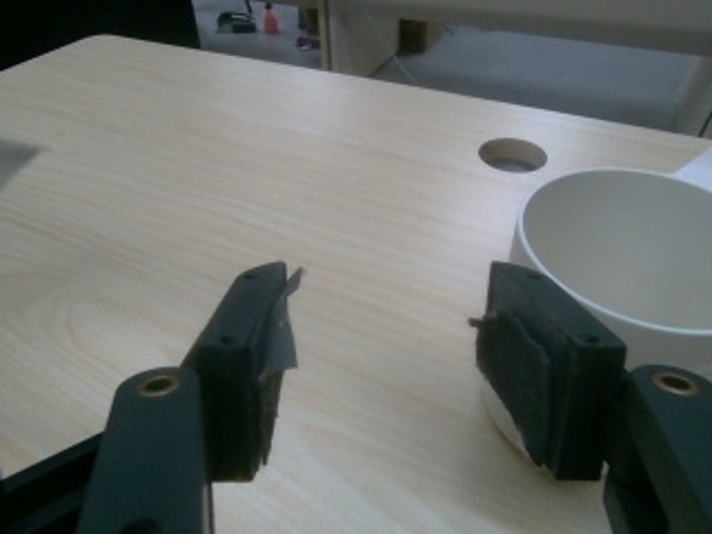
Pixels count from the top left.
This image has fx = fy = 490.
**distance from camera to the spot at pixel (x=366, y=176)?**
It's 35.0 centimeters away.

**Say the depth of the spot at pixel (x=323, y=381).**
Its depth is about 22.7 centimeters.

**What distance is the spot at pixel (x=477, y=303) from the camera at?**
25.9 centimeters, roughly.

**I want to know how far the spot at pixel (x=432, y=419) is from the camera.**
About 21.2 centimeters from the camera.

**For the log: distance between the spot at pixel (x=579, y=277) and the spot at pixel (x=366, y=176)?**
That's roughly 18.6 centimeters.

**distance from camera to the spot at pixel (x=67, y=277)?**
Close to 28.4 centimeters.

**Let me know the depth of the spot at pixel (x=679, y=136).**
The camera is 37.7 centimeters from the spot at pixel (x=679, y=136).

